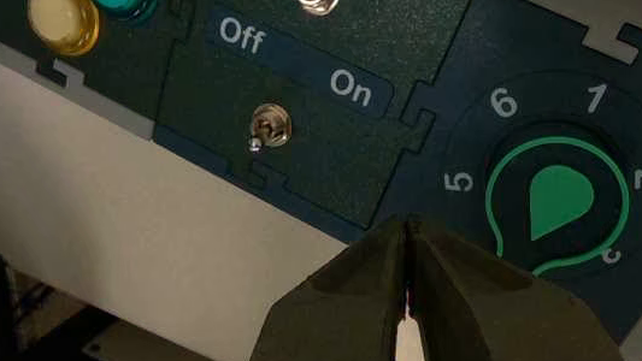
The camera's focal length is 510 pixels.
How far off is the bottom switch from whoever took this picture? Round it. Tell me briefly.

Close to 20 cm.

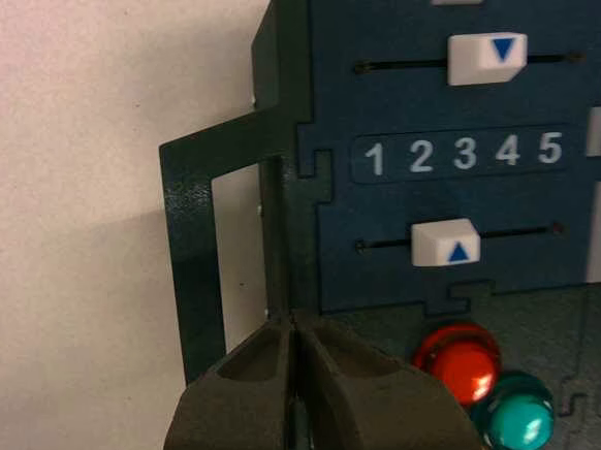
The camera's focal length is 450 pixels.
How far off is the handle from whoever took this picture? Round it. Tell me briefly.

Close to 14 cm.

